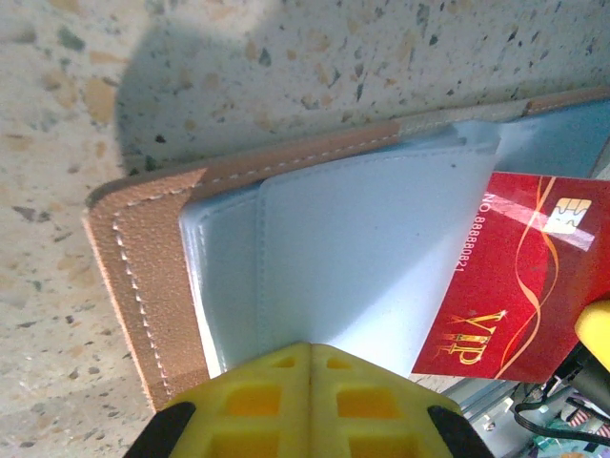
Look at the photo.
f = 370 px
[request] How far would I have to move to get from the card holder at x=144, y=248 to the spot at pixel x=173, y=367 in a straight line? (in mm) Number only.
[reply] 30
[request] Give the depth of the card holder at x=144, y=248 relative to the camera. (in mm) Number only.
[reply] 59
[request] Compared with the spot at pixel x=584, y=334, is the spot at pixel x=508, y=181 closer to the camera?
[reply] Yes
